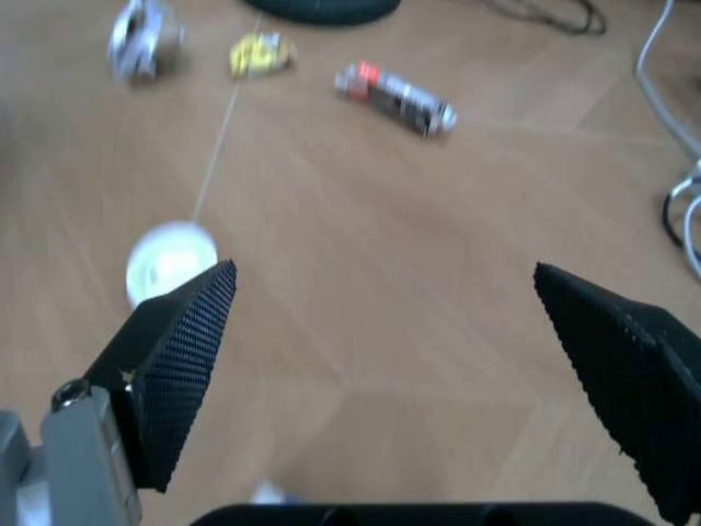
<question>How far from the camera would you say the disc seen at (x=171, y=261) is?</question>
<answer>41.2 cm.</answer>
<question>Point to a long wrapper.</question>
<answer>(x=394, y=98)</answer>
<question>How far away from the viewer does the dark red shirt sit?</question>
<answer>No dark red shirt in view, so I can't say.</answer>
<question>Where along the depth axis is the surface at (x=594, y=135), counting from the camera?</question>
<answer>63.3 cm.</answer>
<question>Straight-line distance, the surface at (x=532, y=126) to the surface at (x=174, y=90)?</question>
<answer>61.7 cm.</answer>
